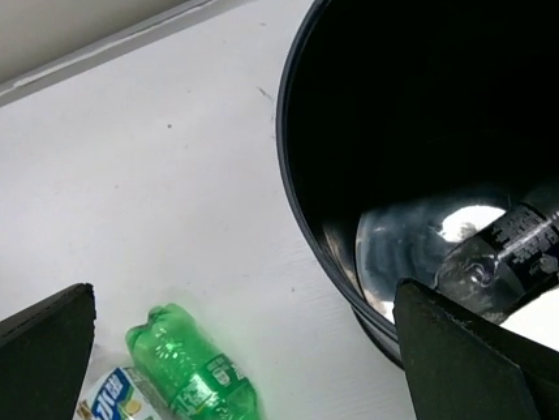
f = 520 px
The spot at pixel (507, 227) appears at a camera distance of 382 mm.
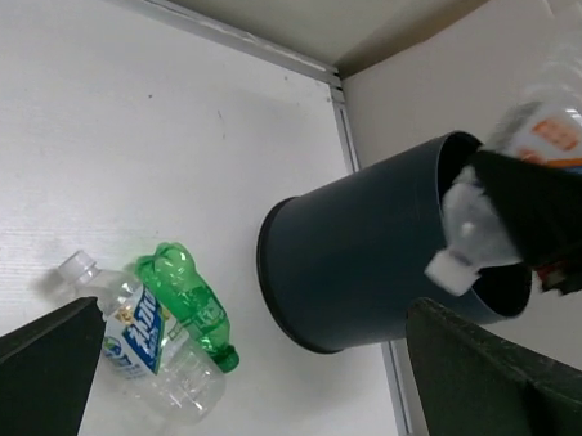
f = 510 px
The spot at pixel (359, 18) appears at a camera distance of 853 mm.
